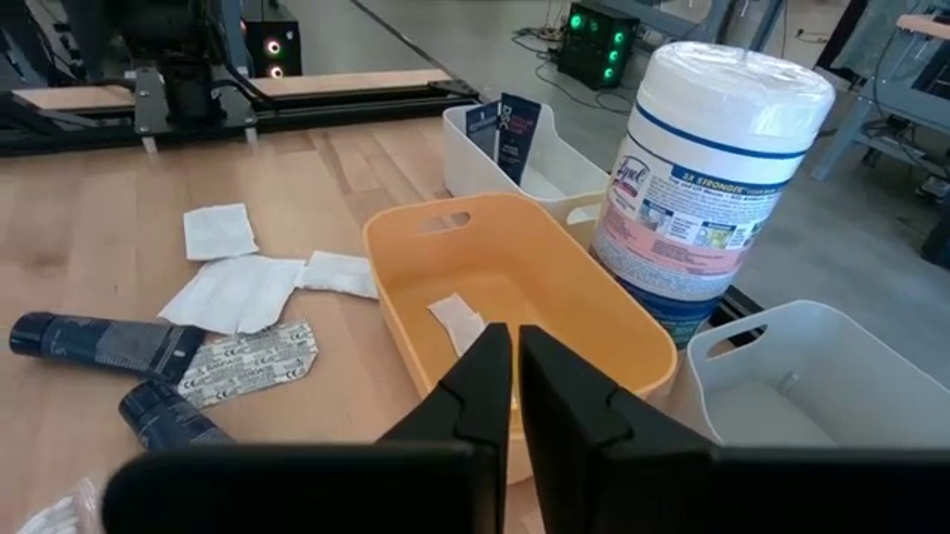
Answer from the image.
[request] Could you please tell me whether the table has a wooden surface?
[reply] Yes, the table has a wooden surface.
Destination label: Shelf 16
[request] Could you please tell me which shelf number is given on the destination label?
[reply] The destination label gives shelf 16.
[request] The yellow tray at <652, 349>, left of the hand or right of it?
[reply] right
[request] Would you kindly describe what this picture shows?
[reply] A dark gripper reaches toward an orange bin on a wooden table, with white bins, a large canister of wipes, dark tubes and small white packets around it.
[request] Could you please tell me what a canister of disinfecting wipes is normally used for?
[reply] It is normally used to hold and dispense wipes for cleaning and disinfecting surfaces.
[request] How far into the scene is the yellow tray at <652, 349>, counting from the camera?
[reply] 292 millimetres
